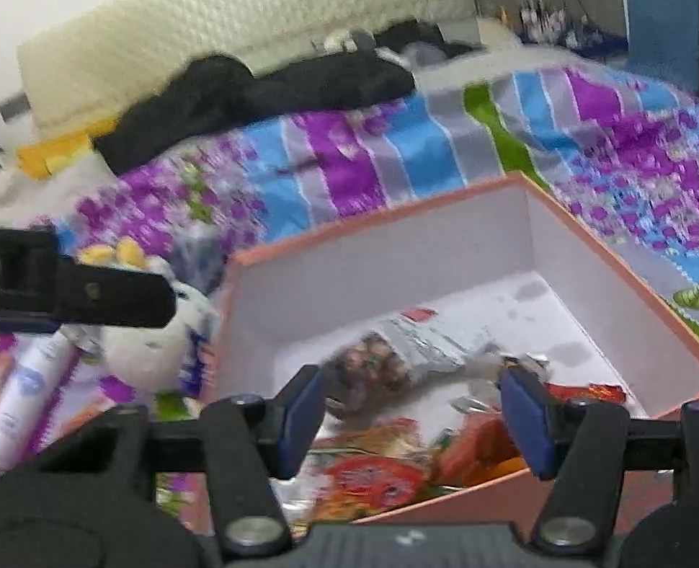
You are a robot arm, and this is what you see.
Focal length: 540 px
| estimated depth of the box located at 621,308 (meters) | 0.36 |
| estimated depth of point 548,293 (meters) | 0.52 |
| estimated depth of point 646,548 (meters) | 0.05 |
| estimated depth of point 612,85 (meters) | 0.78 |
